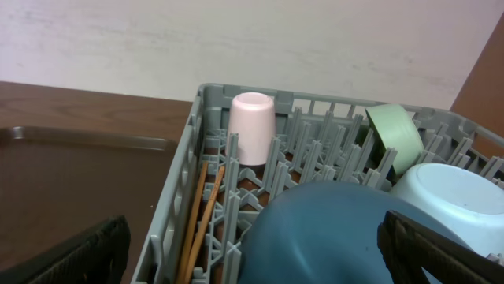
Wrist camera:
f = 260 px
Operator: Are the gripper fingertips closer than 0.23 m to the brown serving tray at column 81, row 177?
Robot: No.
